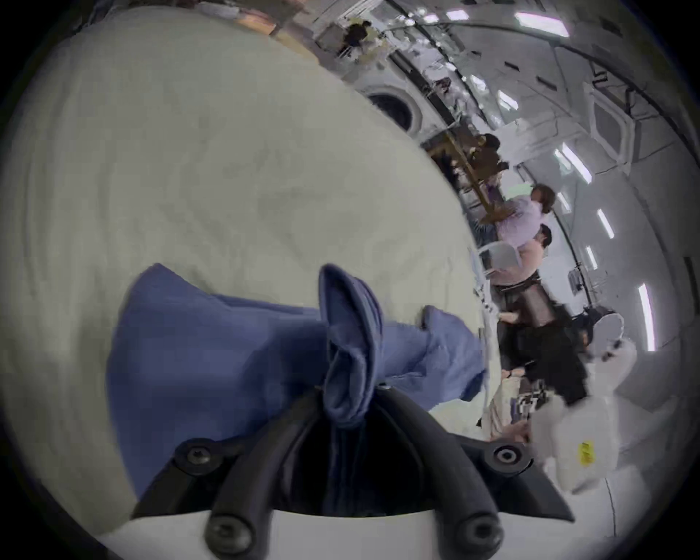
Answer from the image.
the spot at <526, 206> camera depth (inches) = 41.5
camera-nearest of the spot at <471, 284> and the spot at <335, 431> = spot at <335, 431>
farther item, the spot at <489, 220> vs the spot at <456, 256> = spot at <489, 220>
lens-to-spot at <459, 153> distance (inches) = 42.4
